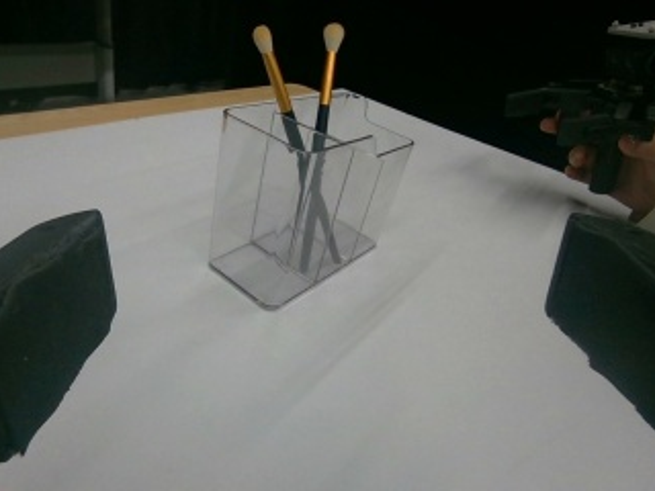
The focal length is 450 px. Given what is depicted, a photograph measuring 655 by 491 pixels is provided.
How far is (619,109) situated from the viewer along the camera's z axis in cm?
41.6

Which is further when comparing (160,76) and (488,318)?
(160,76)

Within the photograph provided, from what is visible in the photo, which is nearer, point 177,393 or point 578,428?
point 177,393

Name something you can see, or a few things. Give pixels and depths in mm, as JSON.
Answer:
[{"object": "holder", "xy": [306, 201], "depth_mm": 227}]

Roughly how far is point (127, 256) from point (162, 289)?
39 mm

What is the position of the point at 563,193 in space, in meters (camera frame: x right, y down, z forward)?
(0.288, -0.064, 0.560)

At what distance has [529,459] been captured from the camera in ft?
0.715

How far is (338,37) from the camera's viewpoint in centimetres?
28.5

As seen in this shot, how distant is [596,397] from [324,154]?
21.2cm

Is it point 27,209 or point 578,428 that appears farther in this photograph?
point 27,209

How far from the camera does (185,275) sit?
27.1 cm

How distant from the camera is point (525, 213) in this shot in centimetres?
48.1

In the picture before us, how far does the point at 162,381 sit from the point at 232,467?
0.053 meters

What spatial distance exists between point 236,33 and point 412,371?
160.9 cm

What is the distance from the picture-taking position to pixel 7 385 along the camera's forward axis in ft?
0.183

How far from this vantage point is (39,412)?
63mm

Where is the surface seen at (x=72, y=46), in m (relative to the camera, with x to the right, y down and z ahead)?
(-0.990, -0.775, 1.654)

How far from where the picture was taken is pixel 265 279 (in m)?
0.255
